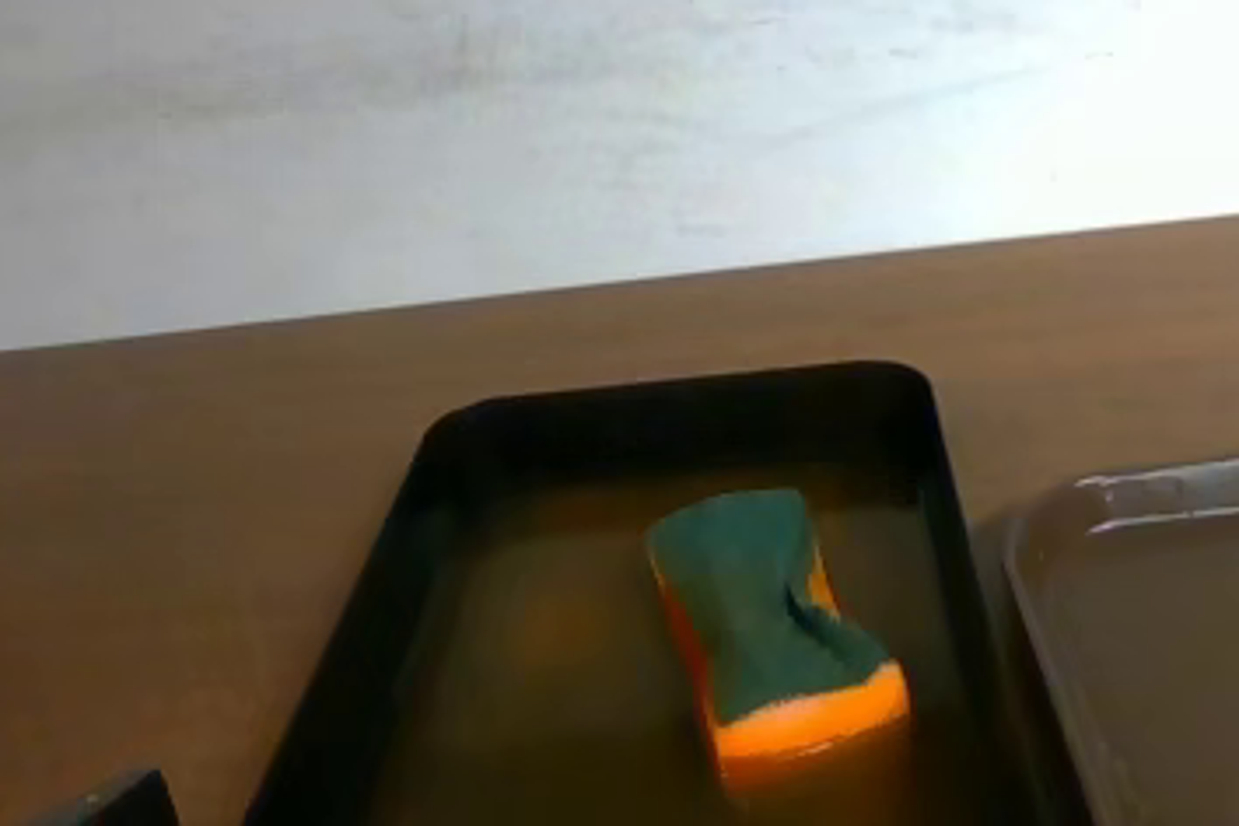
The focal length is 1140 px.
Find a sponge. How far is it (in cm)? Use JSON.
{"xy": [799, 680], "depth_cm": 30.6}
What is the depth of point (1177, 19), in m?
0.56
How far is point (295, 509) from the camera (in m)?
0.47
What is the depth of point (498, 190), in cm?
60.5
